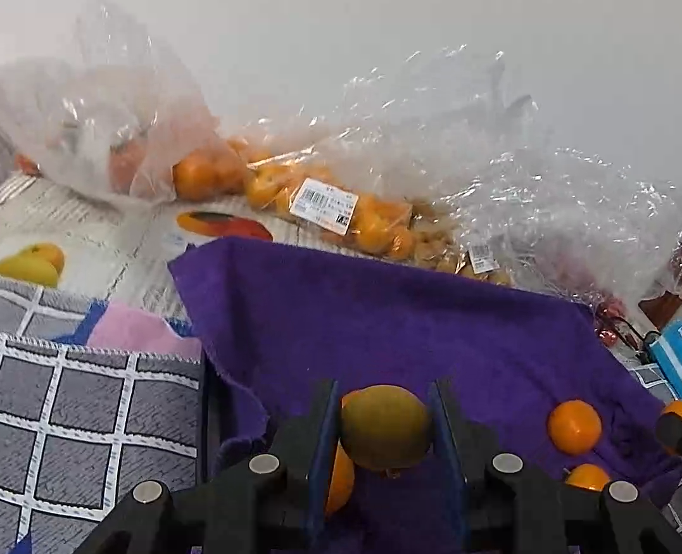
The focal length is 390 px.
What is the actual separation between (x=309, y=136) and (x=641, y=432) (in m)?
0.391

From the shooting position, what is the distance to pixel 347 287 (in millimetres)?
269

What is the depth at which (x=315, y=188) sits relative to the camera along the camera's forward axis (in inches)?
13.65

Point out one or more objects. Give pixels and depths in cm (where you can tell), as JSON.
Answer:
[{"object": "grey checked cloth", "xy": [11, 409]}, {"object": "purple towel", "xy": [391, 320], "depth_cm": 27.8}, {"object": "greenish-yellow citrus fruit", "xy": [385, 426], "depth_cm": 10.1}, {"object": "orange", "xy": [341, 478]}]

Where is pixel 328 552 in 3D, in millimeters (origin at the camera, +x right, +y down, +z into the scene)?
(-7, 104, 121)

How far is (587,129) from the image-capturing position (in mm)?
407

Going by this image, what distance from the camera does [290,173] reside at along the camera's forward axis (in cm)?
35.2

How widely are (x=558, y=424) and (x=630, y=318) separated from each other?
0.969 feet

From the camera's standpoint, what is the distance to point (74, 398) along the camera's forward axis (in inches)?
6.02

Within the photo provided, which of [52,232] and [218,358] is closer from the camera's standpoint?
[218,358]

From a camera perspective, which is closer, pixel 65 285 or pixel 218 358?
pixel 218 358

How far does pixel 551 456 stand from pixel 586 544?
0.628 feet

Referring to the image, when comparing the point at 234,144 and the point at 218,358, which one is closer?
the point at 218,358

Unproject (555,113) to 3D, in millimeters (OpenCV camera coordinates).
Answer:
(258, -207, 397)

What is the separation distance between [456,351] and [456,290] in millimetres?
51

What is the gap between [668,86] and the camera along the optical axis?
359 millimetres

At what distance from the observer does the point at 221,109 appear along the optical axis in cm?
37.5

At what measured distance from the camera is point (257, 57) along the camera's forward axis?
34.9cm
